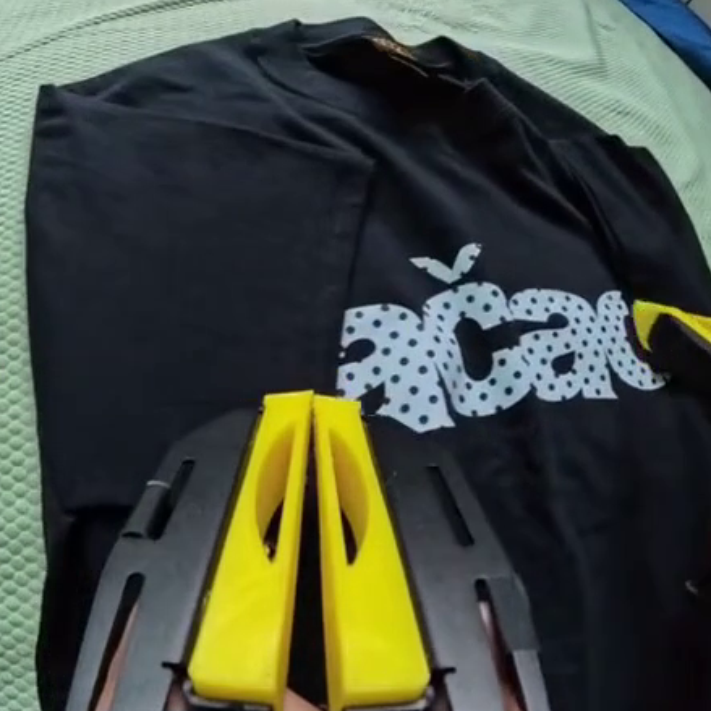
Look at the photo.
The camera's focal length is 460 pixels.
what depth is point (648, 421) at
Roughly 29.4 cm from the viewpoint.
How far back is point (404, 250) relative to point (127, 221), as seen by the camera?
Just about 5.3 cm.
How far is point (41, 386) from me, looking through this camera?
The camera is 18.5 cm from point (41, 386).
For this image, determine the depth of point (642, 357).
It's roughly 31.2 cm from the lens.
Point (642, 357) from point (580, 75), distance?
Straight line: 43.1 cm.
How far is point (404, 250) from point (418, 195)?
My estimate is 5.0 cm.
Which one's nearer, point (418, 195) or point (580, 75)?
point (418, 195)
